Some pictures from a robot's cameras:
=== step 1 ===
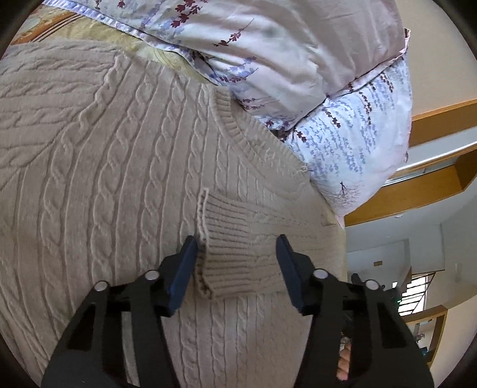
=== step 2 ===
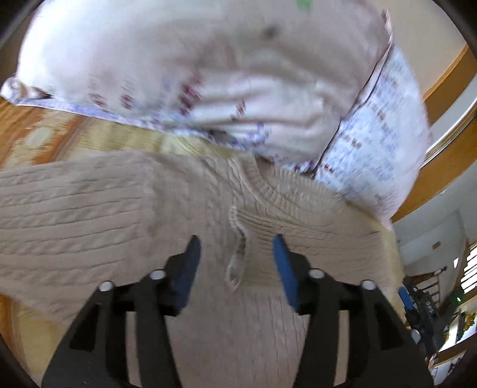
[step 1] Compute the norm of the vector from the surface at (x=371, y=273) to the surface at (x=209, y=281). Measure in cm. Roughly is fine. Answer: Roughly 510 cm.
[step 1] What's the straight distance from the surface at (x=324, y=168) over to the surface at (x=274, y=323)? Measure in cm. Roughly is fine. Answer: Roughly 27 cm.
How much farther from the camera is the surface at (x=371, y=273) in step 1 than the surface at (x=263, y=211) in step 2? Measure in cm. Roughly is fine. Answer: 319 cm.
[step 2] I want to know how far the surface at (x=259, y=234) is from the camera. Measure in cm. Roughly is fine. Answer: Roughly 19 cm.
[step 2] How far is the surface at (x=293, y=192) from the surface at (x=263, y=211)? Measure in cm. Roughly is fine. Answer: Roughly 7 cm.
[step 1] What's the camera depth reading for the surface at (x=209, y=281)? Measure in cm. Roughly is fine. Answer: Roughly 12 cm.
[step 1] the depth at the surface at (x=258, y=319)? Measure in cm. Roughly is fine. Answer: Roughly 15 cm.
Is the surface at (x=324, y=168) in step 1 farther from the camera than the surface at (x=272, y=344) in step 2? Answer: Yes.
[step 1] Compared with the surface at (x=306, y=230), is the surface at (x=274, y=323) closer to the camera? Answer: Yes.
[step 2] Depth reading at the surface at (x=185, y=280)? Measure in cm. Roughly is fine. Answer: Roughly 8 cm.
